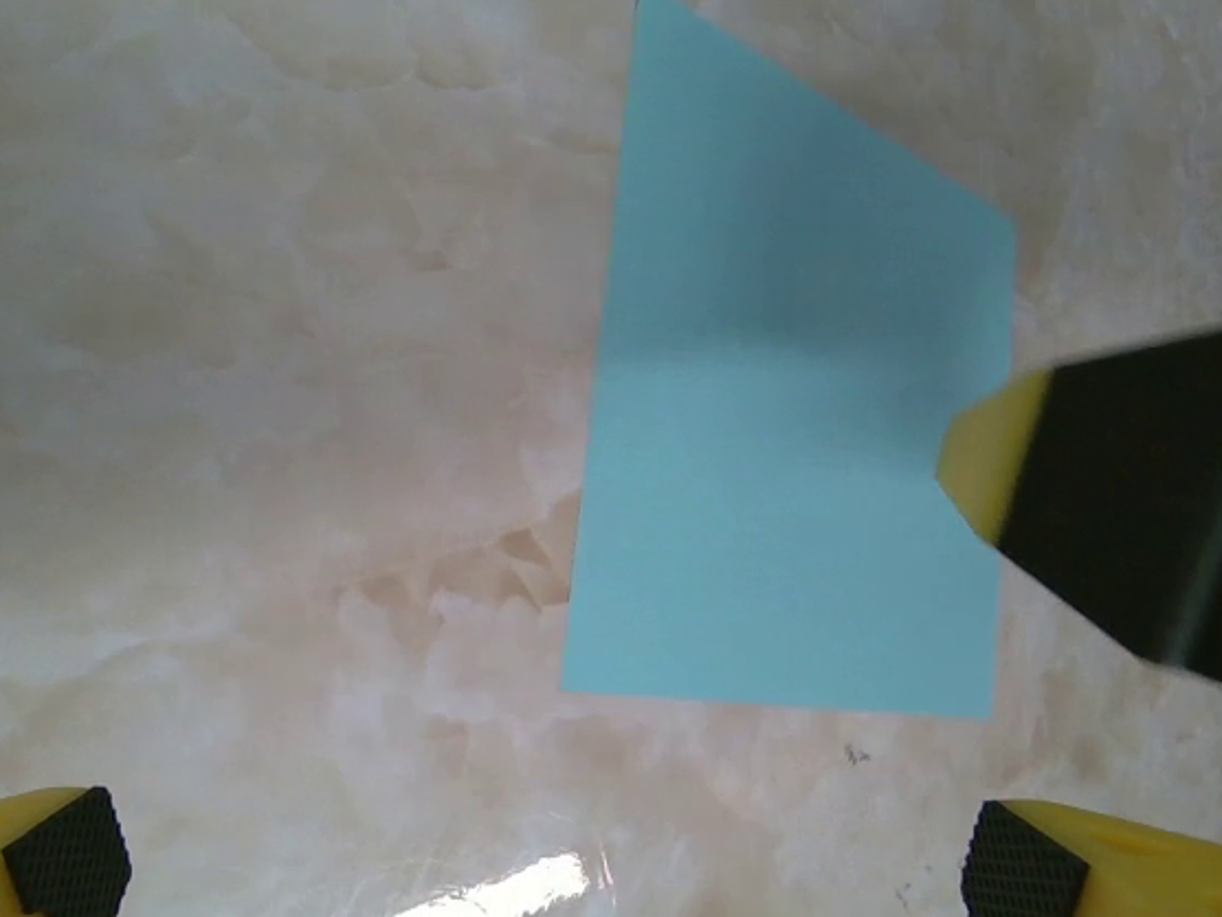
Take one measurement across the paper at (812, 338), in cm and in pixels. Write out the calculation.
Actual size ≈ 19.5 cm
Opposite edges: (775, 702), (836, 107)
Size in the image = √((836 - 775)² + (702 - 107)²) = 598 px
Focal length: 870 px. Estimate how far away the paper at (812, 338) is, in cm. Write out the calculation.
Depth = focal length · actual size / size in the image = 870 · 19.5 / 598 = 28.4 cm
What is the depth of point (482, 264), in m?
0.21
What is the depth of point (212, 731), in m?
0.17
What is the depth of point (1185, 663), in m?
0.14
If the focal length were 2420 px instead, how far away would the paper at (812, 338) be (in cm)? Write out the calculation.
Depth = focal length · actual size / size in the image = 2420 · 19.5 / 598 = 78.9 cm
